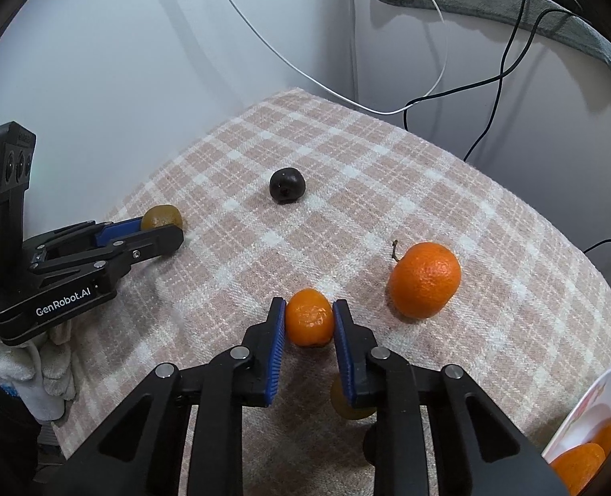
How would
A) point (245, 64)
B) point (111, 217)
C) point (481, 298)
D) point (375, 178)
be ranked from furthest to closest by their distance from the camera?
point (245, 64) > point (111, 217) > point (375, 178) > point (481, 298)

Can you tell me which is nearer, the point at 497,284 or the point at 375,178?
the point at 497,284

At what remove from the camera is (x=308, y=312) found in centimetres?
10.8

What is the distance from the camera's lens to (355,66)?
12.77 inches

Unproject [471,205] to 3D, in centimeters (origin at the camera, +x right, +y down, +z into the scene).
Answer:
(11.6, -2.9, 14.3)

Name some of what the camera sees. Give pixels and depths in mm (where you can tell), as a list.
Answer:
- stem (394, 247): 139 mm
- white bowl (585, 407)
- small orange mandarin (309, 322): 106 mm
- dark plum (287, 184): 155 mm

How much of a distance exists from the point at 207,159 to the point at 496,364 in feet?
0.90

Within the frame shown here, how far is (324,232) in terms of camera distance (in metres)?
0.15

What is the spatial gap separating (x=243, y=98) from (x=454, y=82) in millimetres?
277

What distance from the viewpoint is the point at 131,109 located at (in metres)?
0.16

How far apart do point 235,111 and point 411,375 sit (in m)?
0.30

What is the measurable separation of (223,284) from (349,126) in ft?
0.57

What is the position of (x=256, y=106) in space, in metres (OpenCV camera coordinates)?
(-0.058, -0.165, 0.249)

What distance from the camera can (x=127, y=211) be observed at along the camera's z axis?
0.19 metres

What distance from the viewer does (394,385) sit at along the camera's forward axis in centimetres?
6.1

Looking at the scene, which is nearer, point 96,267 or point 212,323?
point 96,267

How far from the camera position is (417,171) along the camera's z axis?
166 mm

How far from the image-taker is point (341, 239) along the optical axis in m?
0.15
